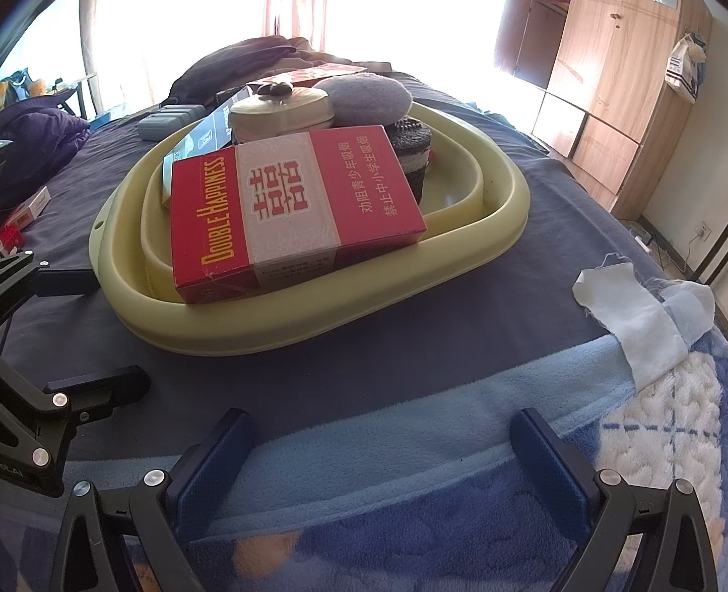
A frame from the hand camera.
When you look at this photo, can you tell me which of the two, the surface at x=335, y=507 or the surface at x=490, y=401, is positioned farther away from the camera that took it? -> The surface at x=490, y=401
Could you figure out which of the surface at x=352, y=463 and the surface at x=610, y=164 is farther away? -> The surface at x=610, y=164
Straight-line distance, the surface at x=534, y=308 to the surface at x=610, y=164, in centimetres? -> 156.4 centimetres
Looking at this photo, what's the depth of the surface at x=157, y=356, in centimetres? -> 13.7 centimetres
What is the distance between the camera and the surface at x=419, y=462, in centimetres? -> 10.7 centimetres
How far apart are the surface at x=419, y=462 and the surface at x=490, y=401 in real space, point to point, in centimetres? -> 4.2 centimetres
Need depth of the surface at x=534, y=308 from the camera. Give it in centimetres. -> 16.0 centimetres
